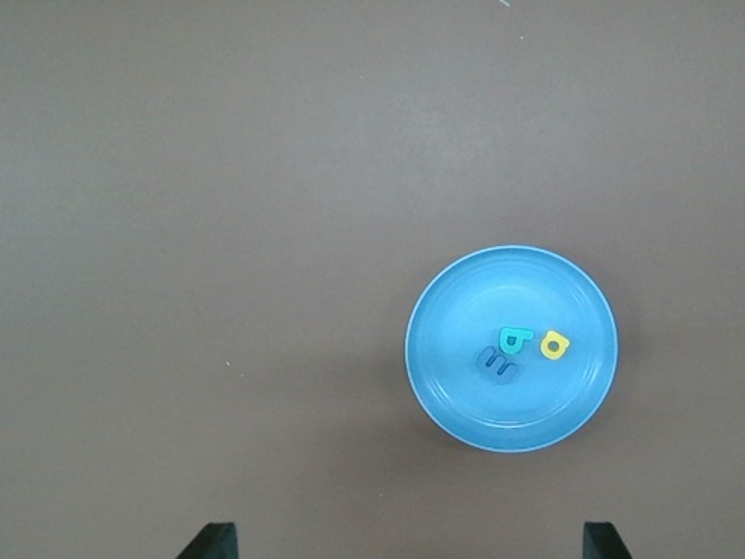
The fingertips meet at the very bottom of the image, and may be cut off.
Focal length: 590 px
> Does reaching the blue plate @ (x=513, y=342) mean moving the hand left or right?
The lateral correction needed for the blue plate @ (x=513, y=342) is to the right.
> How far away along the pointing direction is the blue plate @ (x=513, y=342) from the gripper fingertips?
The blue plate @ (x=513, y=342) lies ahead of the gripper tips, along the gripper axis, by 15.8 inches.
